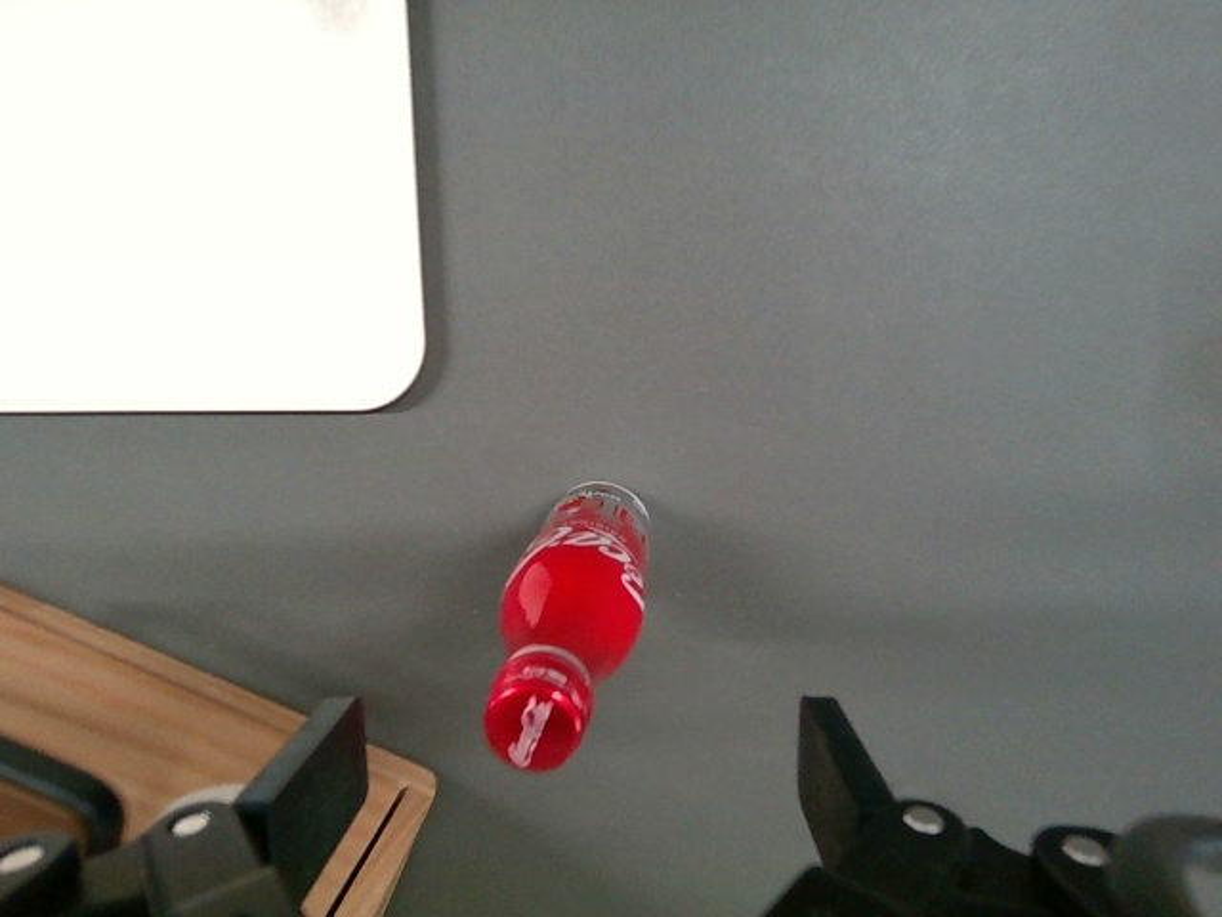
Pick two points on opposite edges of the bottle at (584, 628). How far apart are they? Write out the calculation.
True size ≈ 4.9 cm
Edge pixels: (501, 616), (637, 636)
Size in the image = √((637 - 501)² + (636 - 616)²) = 137 px
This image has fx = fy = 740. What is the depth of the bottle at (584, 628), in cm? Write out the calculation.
Depth = focal length · true size / size in the image = 740 · 4.9 / 137 = 26.5 cm
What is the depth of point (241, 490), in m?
0.378
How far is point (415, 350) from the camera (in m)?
0.360
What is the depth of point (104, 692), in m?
0.350
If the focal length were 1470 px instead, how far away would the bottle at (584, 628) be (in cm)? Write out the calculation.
Depth = focal length · true size / size in the image = 1470 · 4.9 / 137 = 52.6 cm
